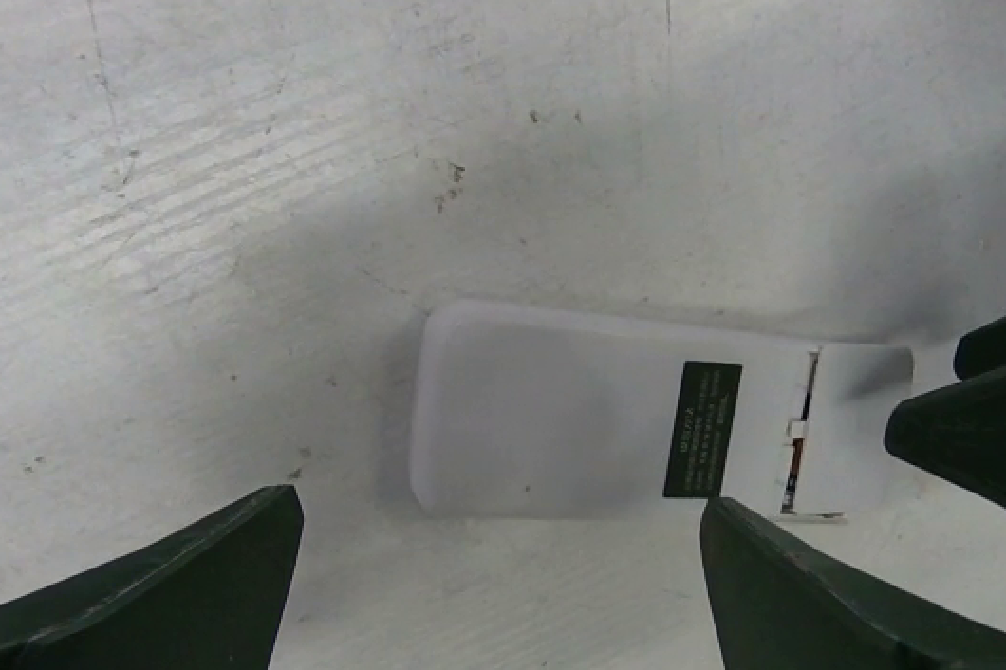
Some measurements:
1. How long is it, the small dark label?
about 36 mm
